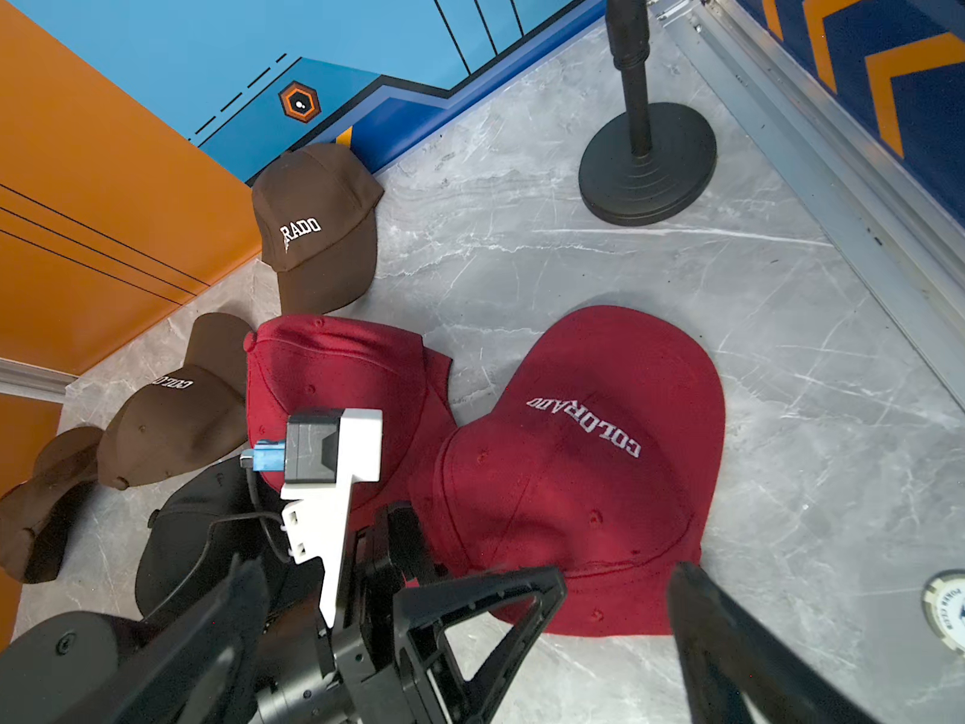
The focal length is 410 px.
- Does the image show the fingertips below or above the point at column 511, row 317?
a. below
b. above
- a
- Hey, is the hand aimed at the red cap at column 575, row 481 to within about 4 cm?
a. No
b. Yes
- a
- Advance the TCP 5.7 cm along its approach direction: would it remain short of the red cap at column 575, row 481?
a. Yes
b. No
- a
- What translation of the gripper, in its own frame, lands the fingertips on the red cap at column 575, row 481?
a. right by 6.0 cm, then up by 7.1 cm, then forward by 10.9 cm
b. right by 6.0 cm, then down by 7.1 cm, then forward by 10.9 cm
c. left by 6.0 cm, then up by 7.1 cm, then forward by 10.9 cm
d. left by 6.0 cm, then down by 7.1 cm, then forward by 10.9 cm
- b
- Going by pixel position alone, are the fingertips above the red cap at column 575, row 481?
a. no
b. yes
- a
